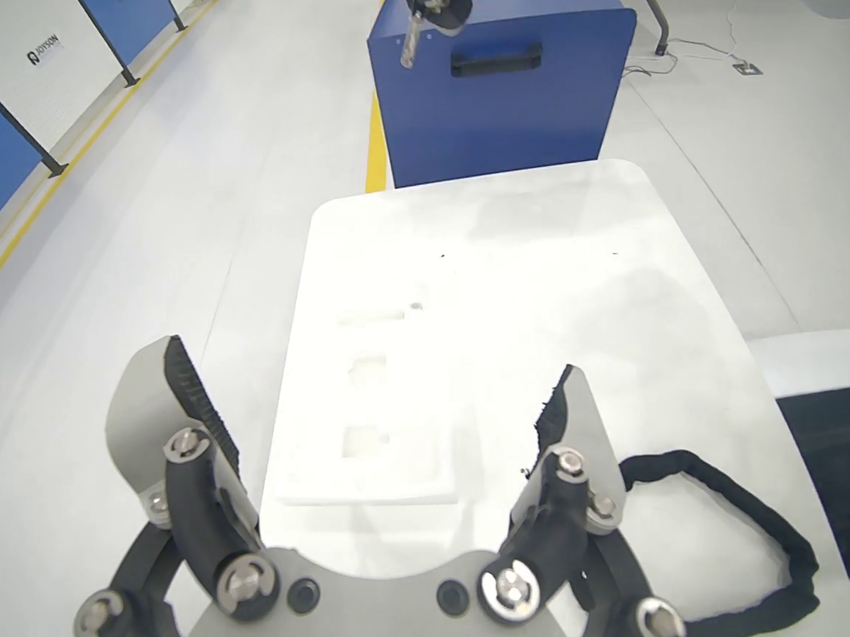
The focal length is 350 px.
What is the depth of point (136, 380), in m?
0.094
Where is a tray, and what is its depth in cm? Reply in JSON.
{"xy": [364, 488], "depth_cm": 37.2}
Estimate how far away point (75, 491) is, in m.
1.159
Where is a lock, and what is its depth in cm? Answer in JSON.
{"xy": [746, 523], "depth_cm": 31.1}
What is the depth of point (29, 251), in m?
2.037
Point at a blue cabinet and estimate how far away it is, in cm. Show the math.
Pixel: (496, 97)
Opposite edges: (372, 72), (623, 72)
Size in the image = 623 − 372 = 251 px
Actual size ≈ 40.6 cm
Depth = focal length × actual size ÷ size in the image = 350 × 40.6 ÷ 251 = 56.6 cm
